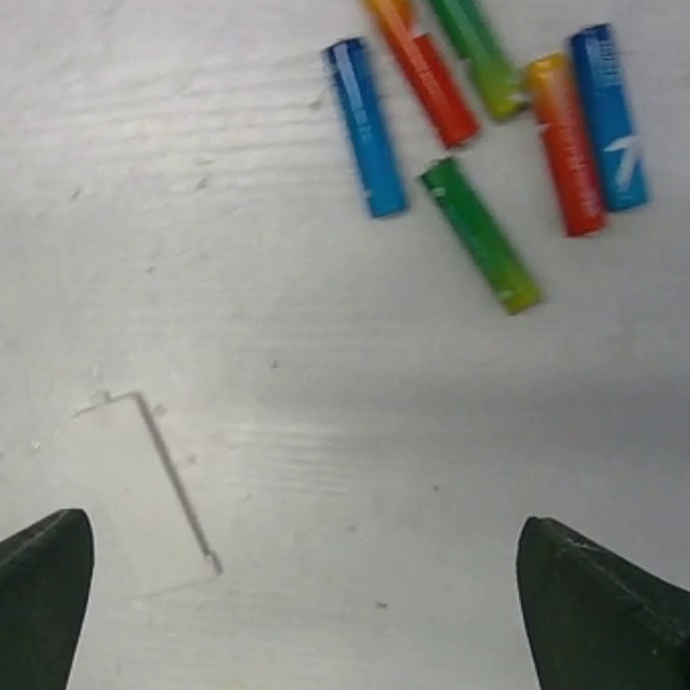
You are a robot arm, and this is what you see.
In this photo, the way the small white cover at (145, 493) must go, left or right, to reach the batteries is right.
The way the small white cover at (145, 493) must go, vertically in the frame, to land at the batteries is up.
